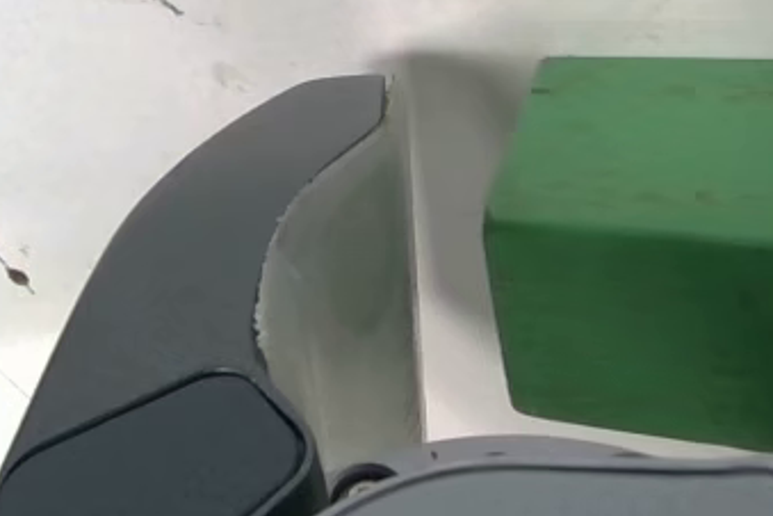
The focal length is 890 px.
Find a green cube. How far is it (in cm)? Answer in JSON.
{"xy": [660, 202], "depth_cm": 10.5}
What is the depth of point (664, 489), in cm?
5.8
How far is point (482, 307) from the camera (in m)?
0.180
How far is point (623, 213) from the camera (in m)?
0.104
